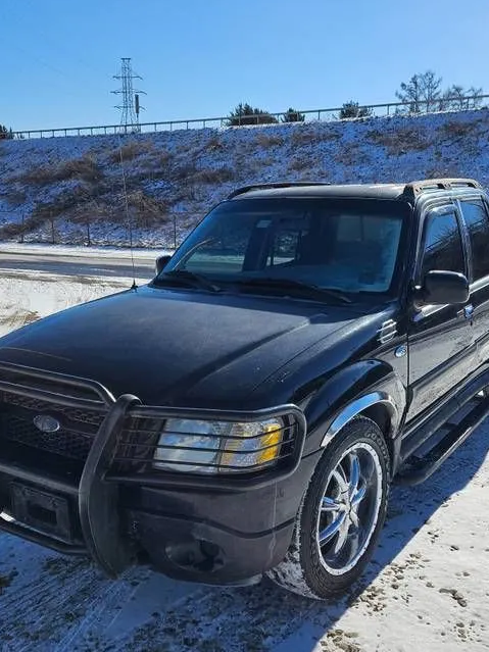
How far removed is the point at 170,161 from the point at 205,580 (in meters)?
41.9

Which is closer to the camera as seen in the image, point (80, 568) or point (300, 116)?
point (80, 568)

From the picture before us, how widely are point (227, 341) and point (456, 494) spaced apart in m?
2.13

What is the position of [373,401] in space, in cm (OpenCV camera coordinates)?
(62, 36, 306)

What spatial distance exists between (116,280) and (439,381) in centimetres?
1069

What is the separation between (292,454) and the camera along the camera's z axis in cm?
252

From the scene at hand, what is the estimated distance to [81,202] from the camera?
36.8 m

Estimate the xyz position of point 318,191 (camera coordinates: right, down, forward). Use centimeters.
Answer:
(48, -88, 430)

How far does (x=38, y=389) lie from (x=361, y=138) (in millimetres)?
39604

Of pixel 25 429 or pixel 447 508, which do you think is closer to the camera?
pixel 25 429

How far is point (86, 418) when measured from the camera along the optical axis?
267 centimetres

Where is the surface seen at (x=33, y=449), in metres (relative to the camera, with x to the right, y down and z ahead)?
(-0.93, 0.54, 2.83)

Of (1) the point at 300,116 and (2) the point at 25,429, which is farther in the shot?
(1) the point at 300,116

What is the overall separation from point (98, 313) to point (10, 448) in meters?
0.92

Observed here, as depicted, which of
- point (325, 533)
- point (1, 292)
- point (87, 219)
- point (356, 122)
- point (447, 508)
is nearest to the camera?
point (325, 533)

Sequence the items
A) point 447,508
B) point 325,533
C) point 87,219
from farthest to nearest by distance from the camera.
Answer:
1. point 87,219
2. point 447,508
3. point 325,533

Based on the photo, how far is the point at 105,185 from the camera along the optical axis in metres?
39.9

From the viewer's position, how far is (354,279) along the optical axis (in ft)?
12.2

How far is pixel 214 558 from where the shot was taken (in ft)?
8.23

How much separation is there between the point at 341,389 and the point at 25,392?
1.37 meters

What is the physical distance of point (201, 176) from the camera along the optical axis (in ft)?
125

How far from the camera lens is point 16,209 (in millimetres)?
39186

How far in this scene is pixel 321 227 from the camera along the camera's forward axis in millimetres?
3997
